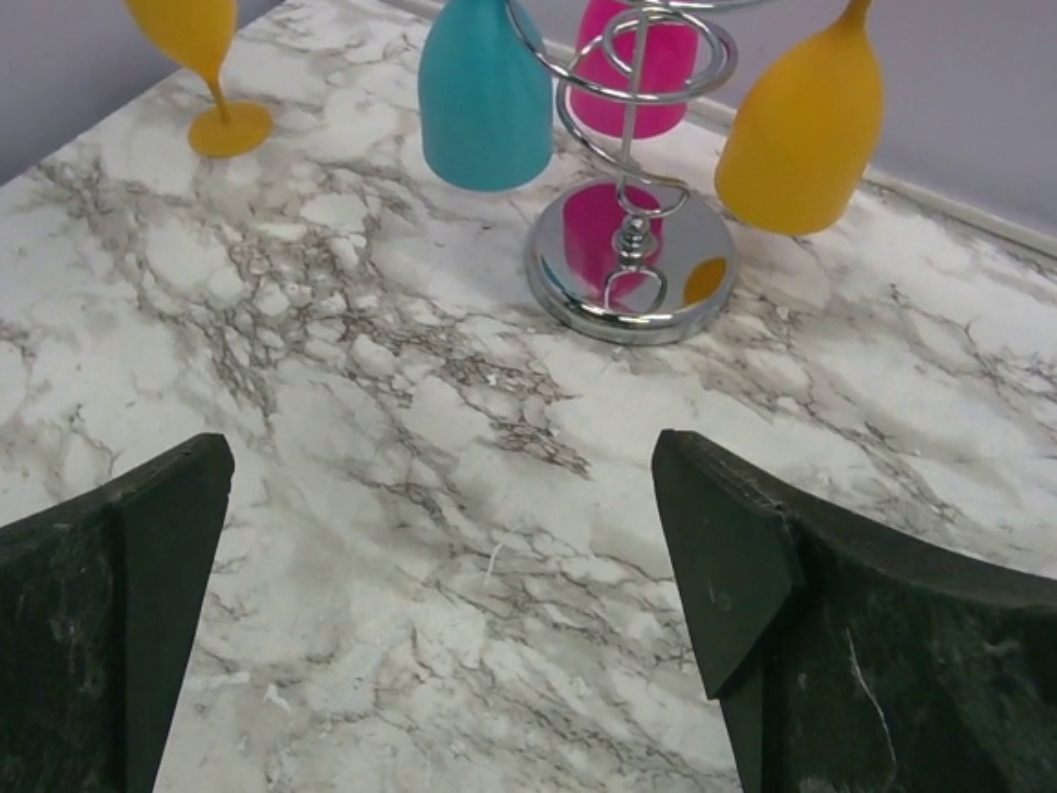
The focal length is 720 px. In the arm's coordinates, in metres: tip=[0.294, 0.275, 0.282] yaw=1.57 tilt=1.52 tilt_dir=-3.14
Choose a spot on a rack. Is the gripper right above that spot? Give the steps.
Rack: pixel (651, 281)
Spot straight below the gripper: (491, 706)
Error right in the picture ≈ 0.117 m
Error up in the picture ≈ 0.256 m
Picture right, in the arm's axes = (cos(yaw), sin(yaw)) = (cos(1.57), sin(1.57)) = (0.001, 1.000)
Picture up, in the arm's axes = (-sin(yaw), cos(yaw)) = (-1.000, 0.001)
Move = error right · picture right + error up · picture up = 0.117 · (0.001, 1.000) + 0.256 · (-1.000, 0.001) = (-0.256, 0.117) m
Goal = tip + move = (0.294, 0.275) + (-0.256, 0.117) = (0.038, 0.392) m
Distance to move = √((-0.256)² + 0.117²) = 0.281 m
Lined up (within 0.02 m)? 0.281 ≥ 0.02, so no
